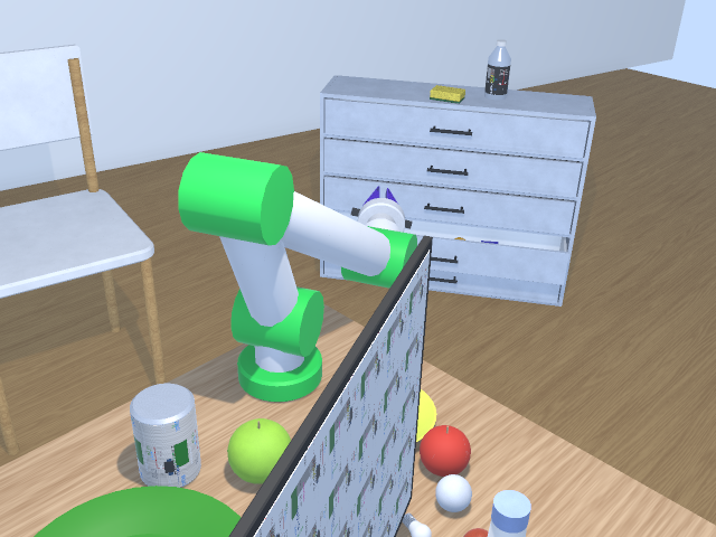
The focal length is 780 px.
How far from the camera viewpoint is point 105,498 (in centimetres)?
89.7

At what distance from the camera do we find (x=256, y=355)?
1.093 metres

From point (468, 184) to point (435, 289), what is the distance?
1.292 ft

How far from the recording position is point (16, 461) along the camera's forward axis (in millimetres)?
973

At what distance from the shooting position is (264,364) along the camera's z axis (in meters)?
1.085

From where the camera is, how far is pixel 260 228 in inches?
33.20

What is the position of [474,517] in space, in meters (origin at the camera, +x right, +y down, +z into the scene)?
(0.137, 0.292, 0.910)

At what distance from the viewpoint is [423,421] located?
103.5cm

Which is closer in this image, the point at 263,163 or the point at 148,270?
the point at 263,163

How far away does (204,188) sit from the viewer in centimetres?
85.1

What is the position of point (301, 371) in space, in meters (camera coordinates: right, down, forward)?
(-0.079, 0.145, 1.087)

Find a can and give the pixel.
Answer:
(166,435)

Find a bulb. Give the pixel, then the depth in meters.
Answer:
[416,527], 0.869 meters

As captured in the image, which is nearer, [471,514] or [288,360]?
[471,514]

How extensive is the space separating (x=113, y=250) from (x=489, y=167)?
1124 mm

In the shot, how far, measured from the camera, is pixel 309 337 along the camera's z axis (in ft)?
3.500

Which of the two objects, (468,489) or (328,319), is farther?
(328,319)

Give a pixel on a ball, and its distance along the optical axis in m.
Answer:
(453, 493), 0.893 m

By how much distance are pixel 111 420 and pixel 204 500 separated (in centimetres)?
22.1

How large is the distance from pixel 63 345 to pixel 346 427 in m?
1.963
